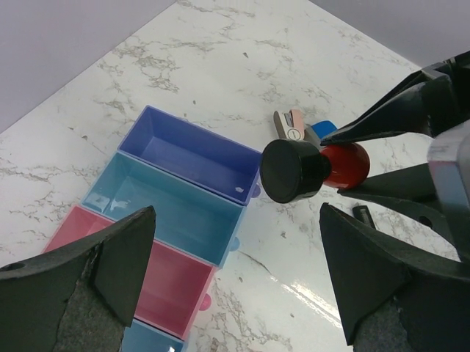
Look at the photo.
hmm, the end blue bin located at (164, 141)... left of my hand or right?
left
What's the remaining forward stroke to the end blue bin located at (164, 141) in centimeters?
23.3
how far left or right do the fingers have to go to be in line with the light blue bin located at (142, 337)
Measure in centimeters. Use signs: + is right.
-11.0
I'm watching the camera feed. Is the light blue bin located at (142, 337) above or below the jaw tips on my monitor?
below
